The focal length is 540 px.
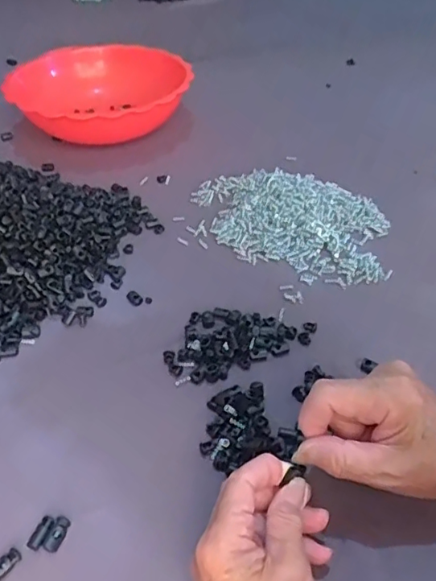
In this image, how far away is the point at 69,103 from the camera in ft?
2.56

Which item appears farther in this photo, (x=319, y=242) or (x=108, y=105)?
(x=108, y=105)

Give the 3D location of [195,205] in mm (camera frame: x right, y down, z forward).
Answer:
(-26, -99, 630)

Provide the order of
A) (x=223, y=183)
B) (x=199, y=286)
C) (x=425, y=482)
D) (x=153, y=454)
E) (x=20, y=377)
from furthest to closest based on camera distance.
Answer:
(x=223, y=183) → (x=199, y=286) → (x=20, y=377) → (x=153, y=454) → (x=425, y=482)

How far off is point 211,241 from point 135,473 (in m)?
0.27

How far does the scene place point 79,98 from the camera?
0.78m

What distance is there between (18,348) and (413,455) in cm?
33.8

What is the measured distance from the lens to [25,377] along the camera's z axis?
17.98 inches

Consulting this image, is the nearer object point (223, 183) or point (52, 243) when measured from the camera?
point (52, 243)

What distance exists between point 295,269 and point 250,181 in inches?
6.13

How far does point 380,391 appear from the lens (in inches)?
12.38

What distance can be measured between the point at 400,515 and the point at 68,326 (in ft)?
1.04

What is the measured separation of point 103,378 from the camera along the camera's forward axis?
0.46 meters

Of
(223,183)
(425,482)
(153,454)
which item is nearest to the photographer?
(425,482)

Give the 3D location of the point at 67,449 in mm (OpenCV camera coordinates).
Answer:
(-113, 119, 410)

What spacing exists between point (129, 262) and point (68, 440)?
19.9 centimetres

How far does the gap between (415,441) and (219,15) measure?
1.25 meters

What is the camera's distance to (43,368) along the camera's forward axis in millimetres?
464

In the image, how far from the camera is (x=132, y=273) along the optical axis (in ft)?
1.78

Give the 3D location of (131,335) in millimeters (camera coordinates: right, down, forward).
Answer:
(-78, 41, 487)

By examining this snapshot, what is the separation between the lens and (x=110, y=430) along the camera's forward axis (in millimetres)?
421

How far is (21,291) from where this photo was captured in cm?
50.0

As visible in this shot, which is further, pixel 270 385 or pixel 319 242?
pixel 319 242
